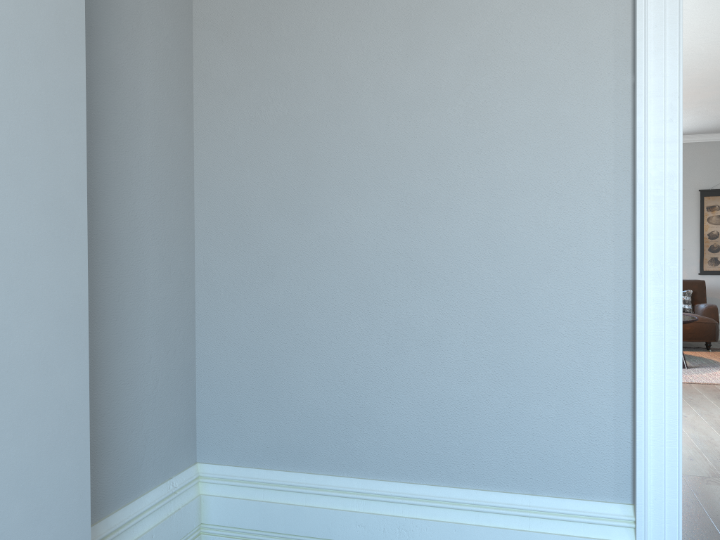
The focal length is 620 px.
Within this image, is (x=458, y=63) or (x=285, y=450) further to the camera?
(x=285, y=450)

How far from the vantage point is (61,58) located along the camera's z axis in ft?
4.32

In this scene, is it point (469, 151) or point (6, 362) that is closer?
point (6, 362)

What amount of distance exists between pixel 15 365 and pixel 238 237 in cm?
116

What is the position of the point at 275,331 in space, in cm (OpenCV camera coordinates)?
(-30, 24, 226)

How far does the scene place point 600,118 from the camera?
1.95m

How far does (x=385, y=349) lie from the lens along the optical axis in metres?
2.15

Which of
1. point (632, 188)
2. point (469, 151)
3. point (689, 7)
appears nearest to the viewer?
point (632, 188)

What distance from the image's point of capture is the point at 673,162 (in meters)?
1.88

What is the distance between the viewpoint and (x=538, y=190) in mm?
2002

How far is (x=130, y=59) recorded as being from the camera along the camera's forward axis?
198 cm

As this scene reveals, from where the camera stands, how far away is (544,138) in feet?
6.54

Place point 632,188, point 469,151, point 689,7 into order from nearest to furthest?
1. point 632,188
2. point 469,151
3. point 689,7

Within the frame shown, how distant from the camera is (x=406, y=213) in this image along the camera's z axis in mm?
2122

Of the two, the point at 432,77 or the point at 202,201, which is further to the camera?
the point at 202,201

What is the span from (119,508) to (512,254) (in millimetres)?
1469

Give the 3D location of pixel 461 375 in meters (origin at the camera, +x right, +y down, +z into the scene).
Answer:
(0.34, 0.36, 2.08)

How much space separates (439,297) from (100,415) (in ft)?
3.67

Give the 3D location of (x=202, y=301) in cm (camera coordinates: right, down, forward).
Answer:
(-59, 13, 234)

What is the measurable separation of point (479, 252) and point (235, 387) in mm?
1019

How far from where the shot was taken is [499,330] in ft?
6.70

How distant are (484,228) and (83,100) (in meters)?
1.25

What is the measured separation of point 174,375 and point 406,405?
2.71 feet
